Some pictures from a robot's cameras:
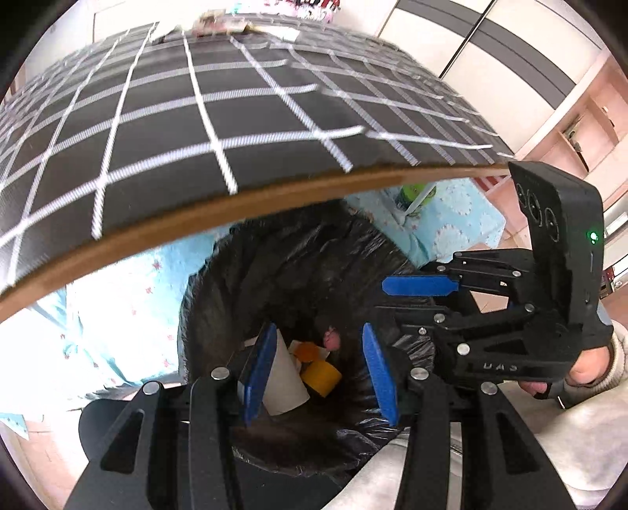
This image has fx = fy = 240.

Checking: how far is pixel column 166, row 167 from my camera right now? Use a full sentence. The estimated depth of pixel column 166, row 167 from the camera is 6.8 cm.
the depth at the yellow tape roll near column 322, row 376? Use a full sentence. Relative to the camera, the yellow tape roll near column 322, row 376 sits at a depth of 28.9 cm.
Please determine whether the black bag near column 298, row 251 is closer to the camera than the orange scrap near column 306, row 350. Yep.
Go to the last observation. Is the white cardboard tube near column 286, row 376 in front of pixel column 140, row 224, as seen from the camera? Nope.
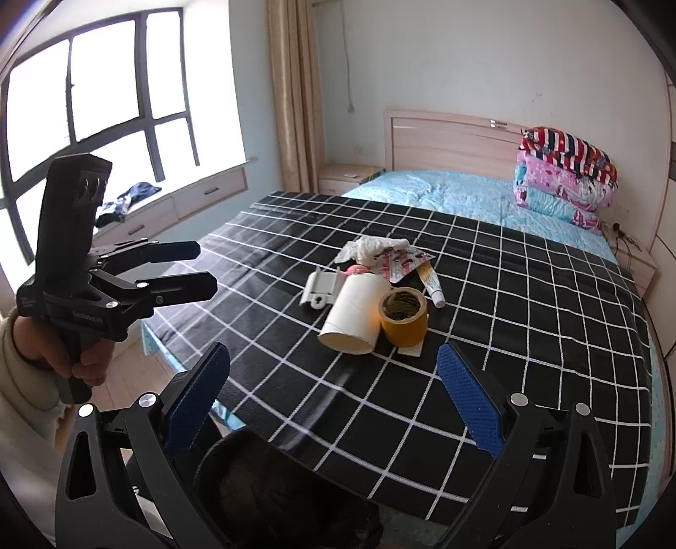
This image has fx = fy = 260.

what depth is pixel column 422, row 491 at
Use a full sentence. From the lens, pixel column 422, row 491 is about 13.6 cm away.
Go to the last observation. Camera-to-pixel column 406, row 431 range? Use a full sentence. The distance between the lens and pixel column 406, row 431 is 18.2 cm.
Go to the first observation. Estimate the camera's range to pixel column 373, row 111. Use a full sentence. From the lens, pixel column 373, row 111 is about 13.5 cm away.
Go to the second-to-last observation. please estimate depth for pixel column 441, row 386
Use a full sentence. The distance from the camera to pixel column 441, row 386 is 6.7 cm.
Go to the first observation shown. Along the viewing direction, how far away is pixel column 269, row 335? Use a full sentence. The camera's distance to pixel column 269, row 335 comes out to 10.5 cm.
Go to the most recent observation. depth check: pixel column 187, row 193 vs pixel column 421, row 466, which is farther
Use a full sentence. In terms of distance to the camera, between pixel column 187, row 193 and pixel column 421, row 466 the larger belongs to pixel column 187, row 193.
